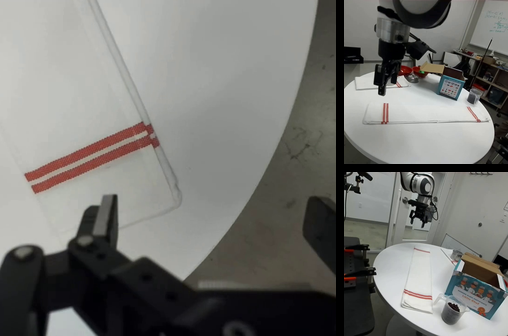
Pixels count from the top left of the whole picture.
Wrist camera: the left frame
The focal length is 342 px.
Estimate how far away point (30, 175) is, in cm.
35.7
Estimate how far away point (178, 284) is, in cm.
8.9
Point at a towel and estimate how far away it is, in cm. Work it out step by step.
Location: (33, 78)
Endpoints: (1, 130), (123, 65)
Span in the image = sqrt((123 - 1)^2 + (130 - 65)^2) = 138 px
Physical span: about 13.8 cm
Depth = focal length * physical span / span in the image = 342 * 13.8 / 138 = 34.2 cm
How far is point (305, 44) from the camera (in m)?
0.32
